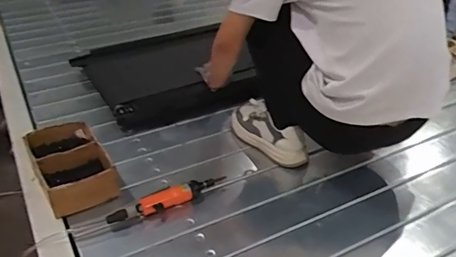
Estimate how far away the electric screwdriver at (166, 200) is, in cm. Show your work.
Edges: (106, 221), (226, 177)
Physical size across the view: about 28.5 cm
Size in pixels = sqrt((226 - 106)^2 + (221 - 177)^2) = 128 px
Focal length: about 440 px
Depth = focal length * physical size / size in pixels = 440 * 28.5 / 128 = 98.0 cm
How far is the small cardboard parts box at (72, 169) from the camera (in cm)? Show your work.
Edges: (55, 125), (89, 208)
Physical size across the view: about 21.4 cm
Size in pixels = sqrt((89 - 55)^2 + (208 - 125)^2) = 90 px
Depth = focal length * physical size / size in pixels = 440 * 21.4 / 90 = 104.6 cm
